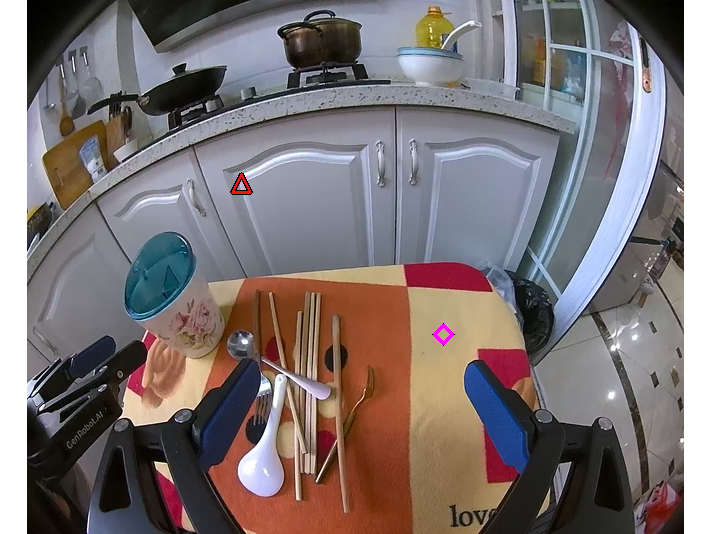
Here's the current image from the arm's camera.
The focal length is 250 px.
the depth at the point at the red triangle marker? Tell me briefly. Depth: 49.8 cm.
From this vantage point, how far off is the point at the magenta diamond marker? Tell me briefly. 30.2 cm from the camera.
